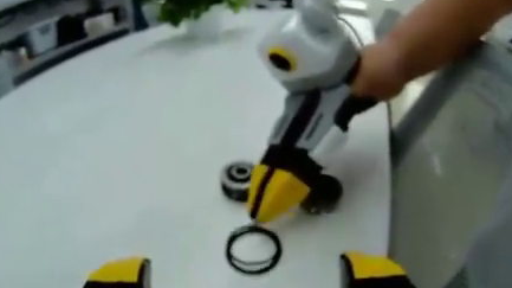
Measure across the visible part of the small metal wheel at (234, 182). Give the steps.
Physical size ≈ 3.9 cm
Edges: (231, 199), (239, 161)
Size in the image = √((239 - 231)² + (199 - 161)²) = 39 px
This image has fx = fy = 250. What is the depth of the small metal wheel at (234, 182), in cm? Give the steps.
Distance = focal length · physical size / size in the image = 250 · 3.9 / 39 = 25.0 cm
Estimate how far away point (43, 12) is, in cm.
154.8
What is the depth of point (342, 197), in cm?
23.8
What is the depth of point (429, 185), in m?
0.231
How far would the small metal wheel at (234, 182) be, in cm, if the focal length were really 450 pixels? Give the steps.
Distance = focal length · physical size / size in the image = 450 · 3.9 / 39 = 45.0 cm
